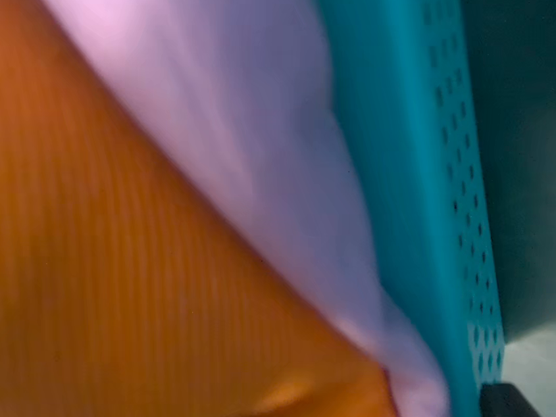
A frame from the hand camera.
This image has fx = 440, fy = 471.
the spot at pixel (543, 374) camera range ... 6.7 inches.
distance camera to the spot at pixel (518, 400) ... 3.3 inches.
the spot at pixel (426, 371) distance from viewpoint ... 3.0 inches.
